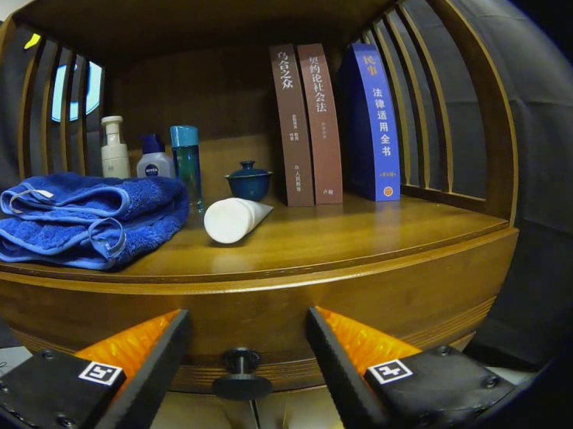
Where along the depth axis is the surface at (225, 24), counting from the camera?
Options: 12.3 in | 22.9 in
12.3 in
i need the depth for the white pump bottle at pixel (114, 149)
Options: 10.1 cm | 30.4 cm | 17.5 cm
30.4 cm
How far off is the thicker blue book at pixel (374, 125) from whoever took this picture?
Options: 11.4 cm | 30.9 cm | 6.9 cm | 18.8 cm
30.9 cm
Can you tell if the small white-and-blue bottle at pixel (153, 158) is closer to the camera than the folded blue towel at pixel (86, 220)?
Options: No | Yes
No
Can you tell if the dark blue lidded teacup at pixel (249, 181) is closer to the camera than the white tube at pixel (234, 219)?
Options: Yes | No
No
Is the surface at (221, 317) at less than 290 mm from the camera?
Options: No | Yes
Yes
